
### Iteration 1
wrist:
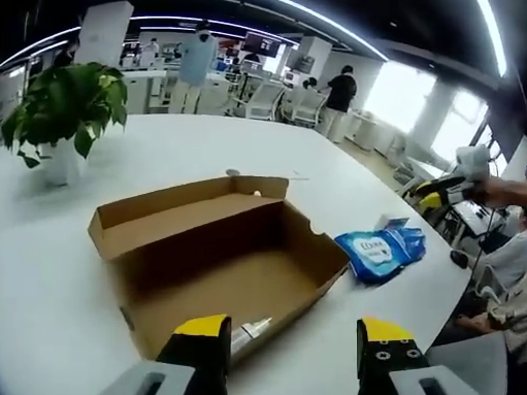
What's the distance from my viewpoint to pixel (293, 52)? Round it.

299 centimetres.

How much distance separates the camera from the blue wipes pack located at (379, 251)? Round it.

40 centimetres.


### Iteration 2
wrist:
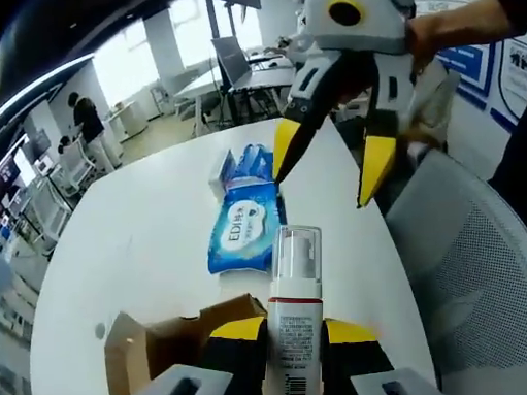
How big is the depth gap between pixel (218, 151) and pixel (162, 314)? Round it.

34 centimetres.

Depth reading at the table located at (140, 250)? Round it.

44 centimetres.

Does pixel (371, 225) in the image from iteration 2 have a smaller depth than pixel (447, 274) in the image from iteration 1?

Yes.

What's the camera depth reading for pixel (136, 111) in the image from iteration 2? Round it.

354 centimetres.

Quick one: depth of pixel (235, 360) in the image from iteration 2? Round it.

6 centimetres.

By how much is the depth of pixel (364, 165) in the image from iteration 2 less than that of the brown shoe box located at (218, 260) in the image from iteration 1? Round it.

21 centimetres.

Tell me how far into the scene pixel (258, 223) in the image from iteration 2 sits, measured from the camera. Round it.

36 centimetres.

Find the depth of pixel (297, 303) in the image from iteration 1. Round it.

30 centimetres.

